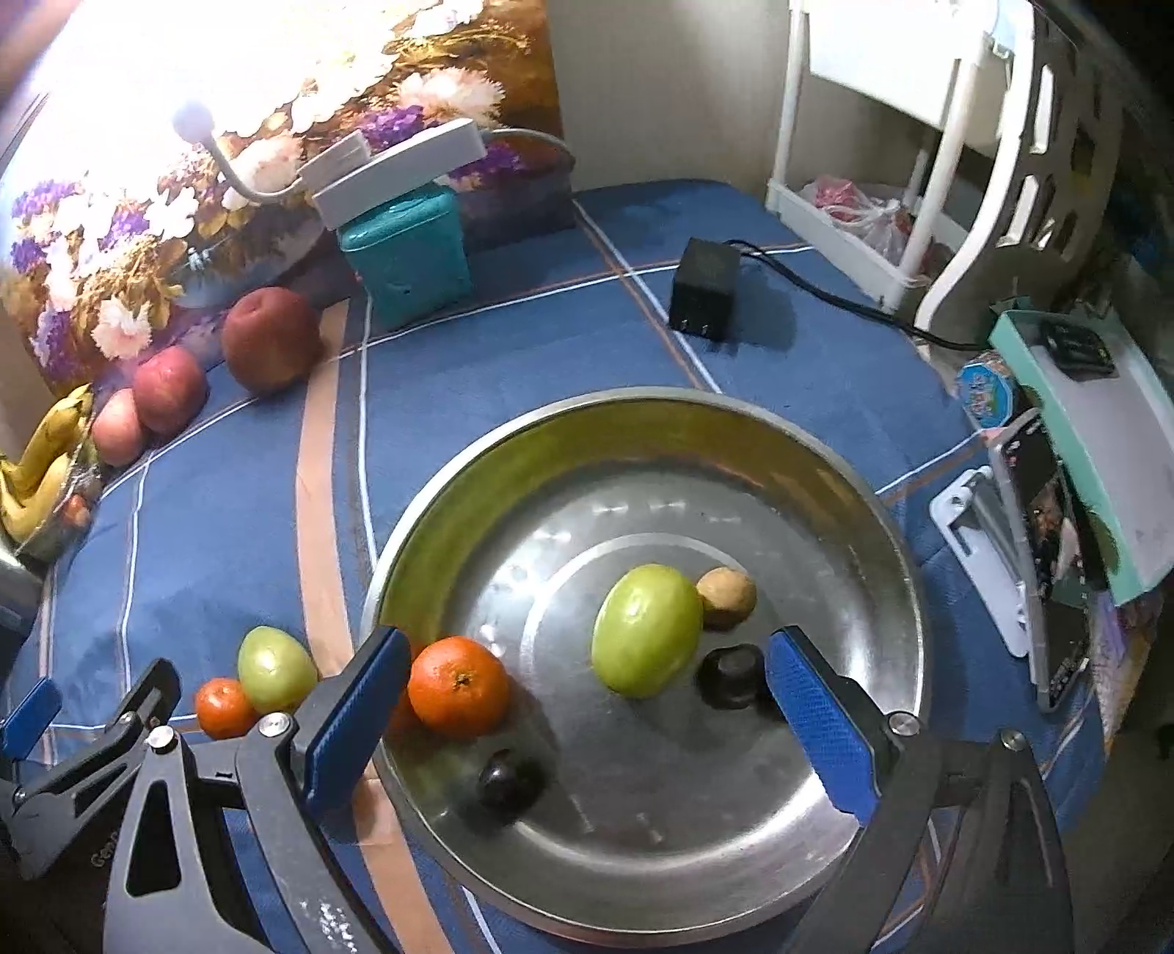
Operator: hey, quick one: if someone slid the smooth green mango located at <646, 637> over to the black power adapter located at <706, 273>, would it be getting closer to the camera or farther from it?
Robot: Farther
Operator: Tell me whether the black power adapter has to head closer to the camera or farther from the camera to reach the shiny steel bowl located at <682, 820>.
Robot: Closer
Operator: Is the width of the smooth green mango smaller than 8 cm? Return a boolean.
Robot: True
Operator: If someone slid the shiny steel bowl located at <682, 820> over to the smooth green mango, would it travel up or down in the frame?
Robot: Up
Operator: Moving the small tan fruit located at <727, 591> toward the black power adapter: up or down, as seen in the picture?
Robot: Up
